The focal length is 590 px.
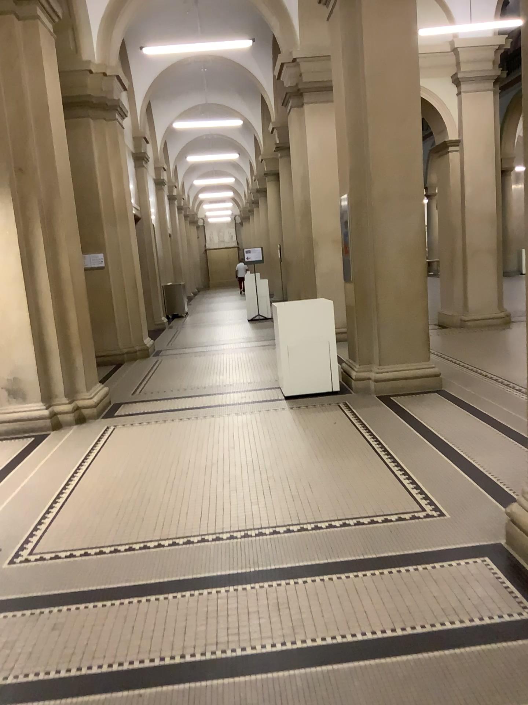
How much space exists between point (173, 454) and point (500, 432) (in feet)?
8.30

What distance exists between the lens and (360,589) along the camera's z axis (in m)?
2.60

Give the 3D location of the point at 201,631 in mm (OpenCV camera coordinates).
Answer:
(-264, 1150, 2406)

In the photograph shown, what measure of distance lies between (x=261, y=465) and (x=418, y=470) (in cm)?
111

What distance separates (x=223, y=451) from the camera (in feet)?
15.2

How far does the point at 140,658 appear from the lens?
227 centimetres

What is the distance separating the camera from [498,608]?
7.79 feet

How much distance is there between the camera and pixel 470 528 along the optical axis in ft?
10.1

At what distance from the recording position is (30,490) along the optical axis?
4.13 m

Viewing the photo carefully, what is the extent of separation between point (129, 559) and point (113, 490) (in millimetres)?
1013

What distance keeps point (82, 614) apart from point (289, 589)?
36.4 inches

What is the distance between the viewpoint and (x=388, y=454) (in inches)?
167

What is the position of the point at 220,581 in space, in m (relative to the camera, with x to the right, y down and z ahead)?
(-0.21, 1.09, 2.77)

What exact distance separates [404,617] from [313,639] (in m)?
0.39

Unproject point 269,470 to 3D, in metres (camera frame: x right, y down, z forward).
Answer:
(0.03, 0.85, 4.14)

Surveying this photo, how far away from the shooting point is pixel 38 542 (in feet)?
10.9

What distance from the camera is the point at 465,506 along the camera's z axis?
3.31 metres
